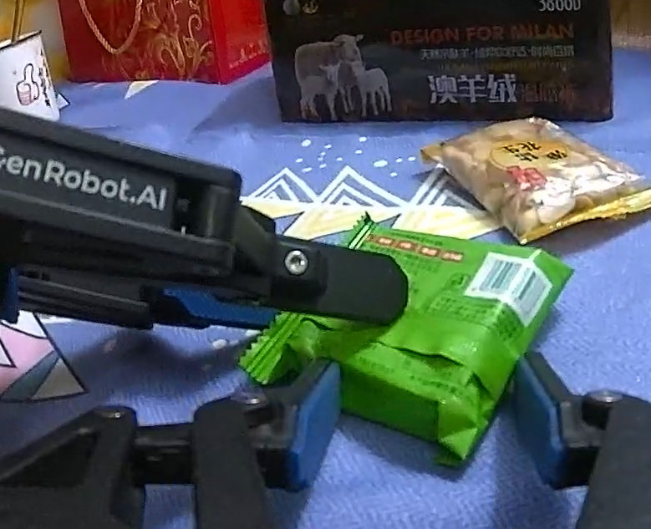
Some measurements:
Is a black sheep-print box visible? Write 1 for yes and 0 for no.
1
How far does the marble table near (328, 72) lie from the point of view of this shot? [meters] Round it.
I don't see the marble table anywhere in the frame.
